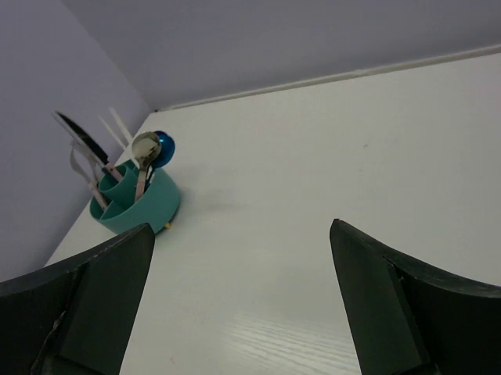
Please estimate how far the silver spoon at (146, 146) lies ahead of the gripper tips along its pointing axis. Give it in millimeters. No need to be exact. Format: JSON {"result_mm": 282}
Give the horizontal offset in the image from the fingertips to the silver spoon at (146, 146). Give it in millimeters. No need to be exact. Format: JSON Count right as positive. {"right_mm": -158}
